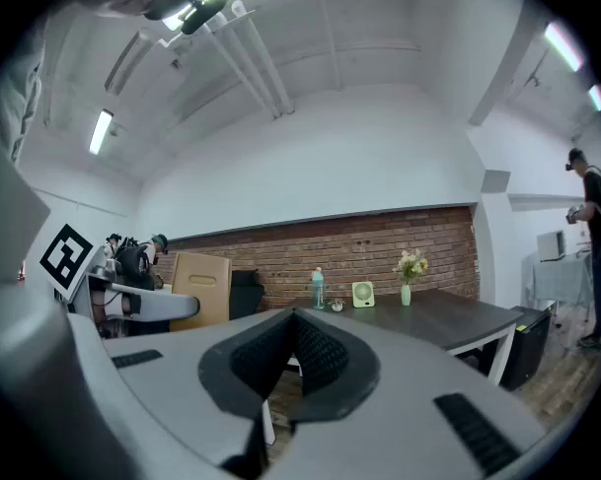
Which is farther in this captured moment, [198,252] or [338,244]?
[198,252]

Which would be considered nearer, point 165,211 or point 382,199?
point 382,199

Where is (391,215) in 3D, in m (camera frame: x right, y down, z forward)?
(0.758, -0.205, 1.126)

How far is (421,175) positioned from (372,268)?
86.9 cm

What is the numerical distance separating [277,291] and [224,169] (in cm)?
152.3

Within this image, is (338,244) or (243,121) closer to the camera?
(338,244)

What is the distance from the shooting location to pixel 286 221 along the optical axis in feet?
4.10

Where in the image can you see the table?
(447,319)

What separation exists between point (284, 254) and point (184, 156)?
254.6 centimetres

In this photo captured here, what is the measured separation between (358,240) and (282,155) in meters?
1.08

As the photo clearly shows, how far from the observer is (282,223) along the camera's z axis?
1.28m

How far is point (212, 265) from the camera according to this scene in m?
0.19

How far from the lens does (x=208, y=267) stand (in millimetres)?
189

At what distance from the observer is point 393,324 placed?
561 millimetres

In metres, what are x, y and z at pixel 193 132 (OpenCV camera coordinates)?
(-1.694, -1.716, 1.745)

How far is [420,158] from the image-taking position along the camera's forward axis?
3.193ft

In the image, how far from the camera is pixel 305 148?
4.258 feet

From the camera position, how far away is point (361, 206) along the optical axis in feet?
3.56
